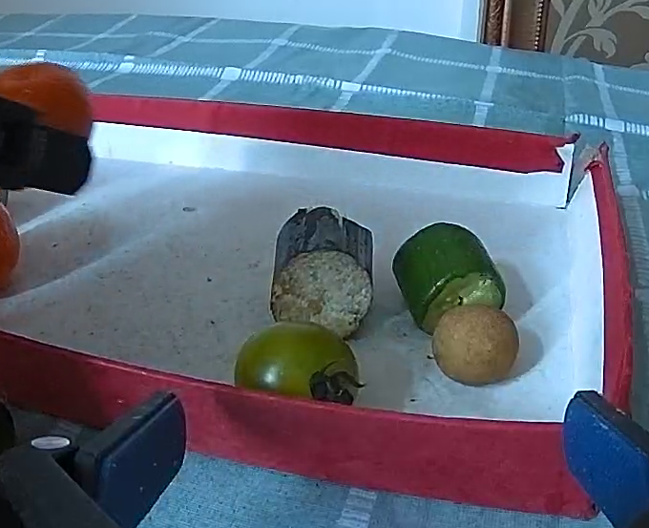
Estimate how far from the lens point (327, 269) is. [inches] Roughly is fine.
9
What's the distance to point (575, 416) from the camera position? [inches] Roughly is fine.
5
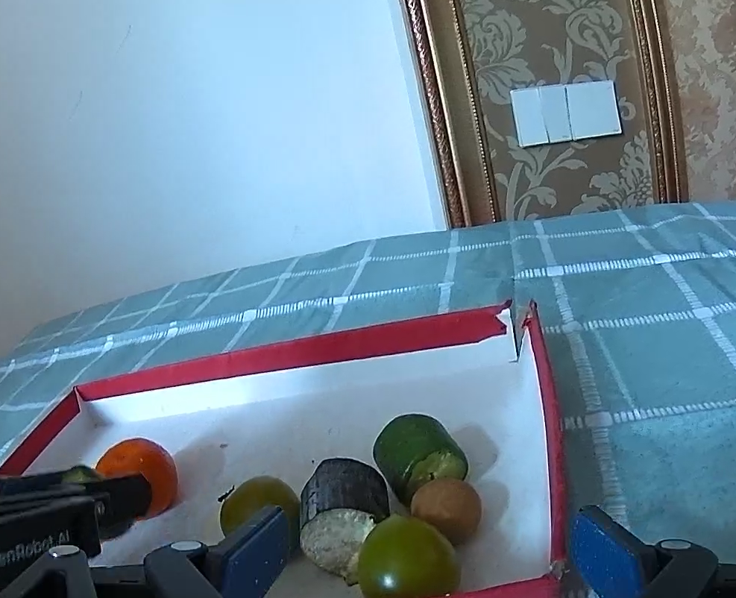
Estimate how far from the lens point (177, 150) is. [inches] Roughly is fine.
33
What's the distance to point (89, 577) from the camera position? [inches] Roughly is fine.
3
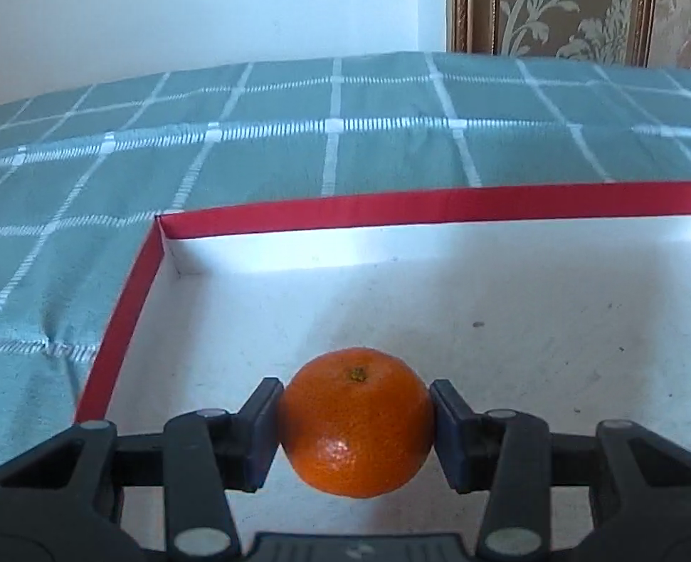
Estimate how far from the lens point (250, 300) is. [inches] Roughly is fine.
9
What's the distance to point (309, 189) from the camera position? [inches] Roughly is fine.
12
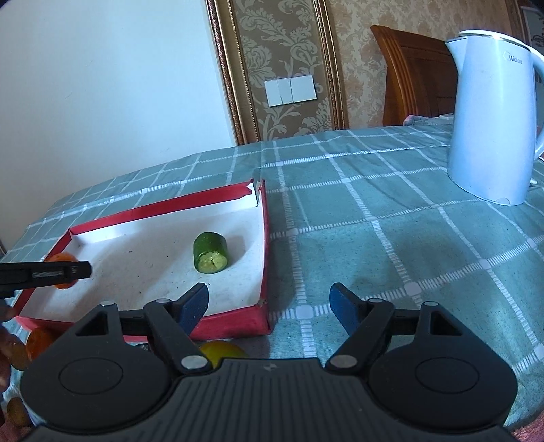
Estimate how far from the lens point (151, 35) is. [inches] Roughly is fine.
23
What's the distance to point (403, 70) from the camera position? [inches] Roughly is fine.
29
